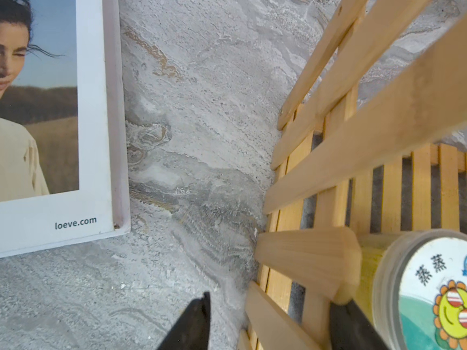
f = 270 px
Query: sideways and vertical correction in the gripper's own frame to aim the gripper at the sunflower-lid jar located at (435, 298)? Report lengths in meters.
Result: Right: 0.087 m, down: 0.042 m.
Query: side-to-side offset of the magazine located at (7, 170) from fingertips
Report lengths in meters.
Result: Left: 0.174 m.
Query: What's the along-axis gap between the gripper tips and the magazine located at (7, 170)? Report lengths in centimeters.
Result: 9.4 cm.
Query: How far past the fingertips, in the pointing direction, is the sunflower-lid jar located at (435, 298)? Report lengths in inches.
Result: 1.3 in.
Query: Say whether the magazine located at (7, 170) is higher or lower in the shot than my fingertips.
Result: Higher.
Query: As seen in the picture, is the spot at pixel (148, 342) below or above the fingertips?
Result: Below.
